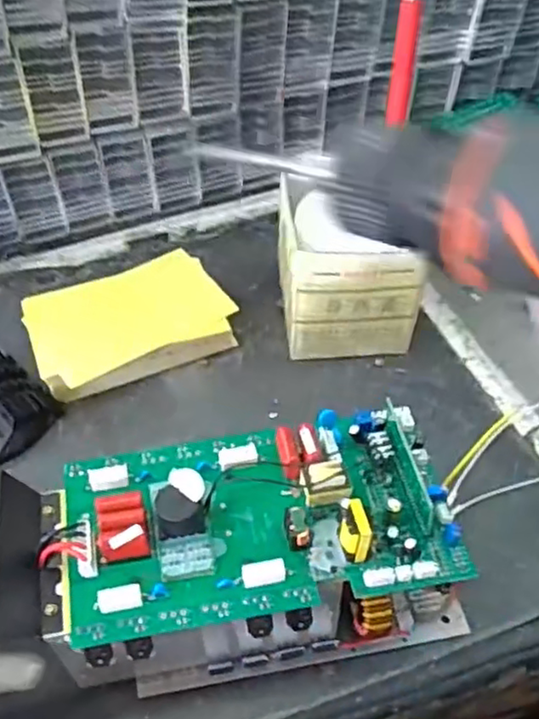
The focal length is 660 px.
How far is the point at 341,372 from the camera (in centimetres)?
59.6

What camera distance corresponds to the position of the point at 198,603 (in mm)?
333

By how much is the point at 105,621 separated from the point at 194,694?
10.8cm

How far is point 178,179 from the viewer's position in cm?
74.8

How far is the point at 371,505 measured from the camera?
0.385 meters

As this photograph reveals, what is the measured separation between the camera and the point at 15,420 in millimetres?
522

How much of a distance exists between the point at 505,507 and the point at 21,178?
1.759 feet

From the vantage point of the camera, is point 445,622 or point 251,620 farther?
point 445,622

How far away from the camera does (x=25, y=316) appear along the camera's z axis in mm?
587

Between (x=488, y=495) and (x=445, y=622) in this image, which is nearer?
(x=445, y=622)

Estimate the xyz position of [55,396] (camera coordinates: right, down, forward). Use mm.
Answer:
(-180, 38, 555)

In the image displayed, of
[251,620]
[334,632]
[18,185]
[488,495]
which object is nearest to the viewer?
[251,620]

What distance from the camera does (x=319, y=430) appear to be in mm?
414

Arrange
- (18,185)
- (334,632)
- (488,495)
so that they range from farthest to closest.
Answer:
(18,185)
(488,495)
(334,632)

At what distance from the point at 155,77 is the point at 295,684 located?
0.555m

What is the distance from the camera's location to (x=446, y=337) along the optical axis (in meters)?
0.627

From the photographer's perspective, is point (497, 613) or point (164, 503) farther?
point (497, 613)

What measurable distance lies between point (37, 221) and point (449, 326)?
424 millimetres

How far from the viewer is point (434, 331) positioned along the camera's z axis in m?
0.632

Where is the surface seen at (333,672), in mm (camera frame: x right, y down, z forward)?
(44, 208, 397)

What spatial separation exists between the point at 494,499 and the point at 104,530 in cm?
29.5

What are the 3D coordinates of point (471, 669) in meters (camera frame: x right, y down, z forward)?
(0.136, 0.208, 0.406)

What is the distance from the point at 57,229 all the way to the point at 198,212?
0.150m
